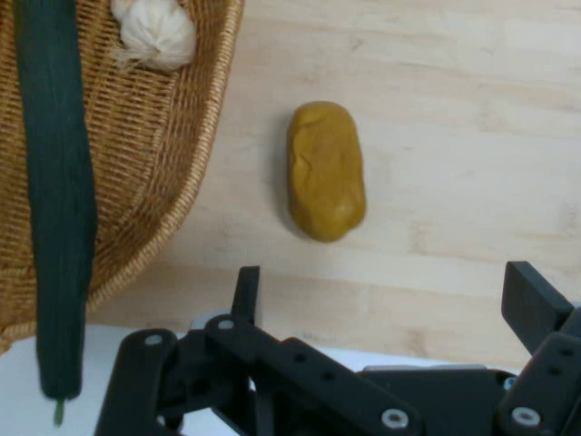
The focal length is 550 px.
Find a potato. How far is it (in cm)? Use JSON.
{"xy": [327, 171], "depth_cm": 34.5}
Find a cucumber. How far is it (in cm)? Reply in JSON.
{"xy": [57, 201], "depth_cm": 30.6}
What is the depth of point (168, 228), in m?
0.30
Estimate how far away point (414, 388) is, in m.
0.11
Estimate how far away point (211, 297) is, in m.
0.37
